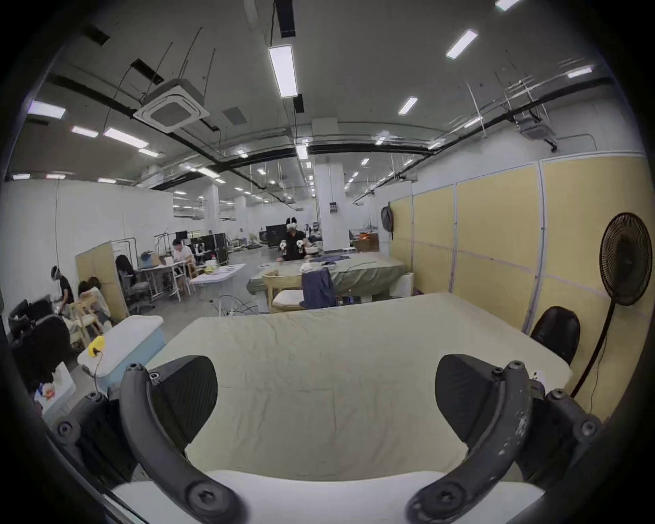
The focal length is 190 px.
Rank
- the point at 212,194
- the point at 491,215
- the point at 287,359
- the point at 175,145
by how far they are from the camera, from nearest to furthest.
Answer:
the point at 287,359 → the point at 491,215 → the point at 175,145 → the point at 212,194

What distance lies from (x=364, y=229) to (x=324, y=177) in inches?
110.73

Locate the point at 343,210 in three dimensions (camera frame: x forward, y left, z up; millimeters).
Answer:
(6889, -571, 1912)

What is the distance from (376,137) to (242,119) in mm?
5293

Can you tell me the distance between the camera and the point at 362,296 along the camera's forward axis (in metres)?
2.482

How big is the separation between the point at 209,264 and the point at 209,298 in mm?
1894

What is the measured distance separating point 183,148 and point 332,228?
22.892ft

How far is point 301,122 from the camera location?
20.783 ft

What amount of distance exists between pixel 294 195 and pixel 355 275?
7.214 m

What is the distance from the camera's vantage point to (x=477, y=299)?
133.3 cm

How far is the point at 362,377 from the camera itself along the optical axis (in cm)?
65.6

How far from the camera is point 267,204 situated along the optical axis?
27.441 feet

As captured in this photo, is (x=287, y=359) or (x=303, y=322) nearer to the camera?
(x=287, y=359)

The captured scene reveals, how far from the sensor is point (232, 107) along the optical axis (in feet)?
14.221

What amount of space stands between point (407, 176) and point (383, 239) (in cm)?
707.2

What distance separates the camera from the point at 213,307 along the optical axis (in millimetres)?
2782

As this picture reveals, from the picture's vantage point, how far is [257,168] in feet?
25.045

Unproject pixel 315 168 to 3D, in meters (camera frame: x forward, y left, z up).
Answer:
(6.594, 0.442, 3.491)

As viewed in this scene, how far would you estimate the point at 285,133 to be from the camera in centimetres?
552.2

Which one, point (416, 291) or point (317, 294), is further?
point (416, 291)

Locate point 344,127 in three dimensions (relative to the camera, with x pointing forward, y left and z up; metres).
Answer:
(6.683, -0.670, 5.567)

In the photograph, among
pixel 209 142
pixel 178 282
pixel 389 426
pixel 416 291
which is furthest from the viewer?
pixel 209 142
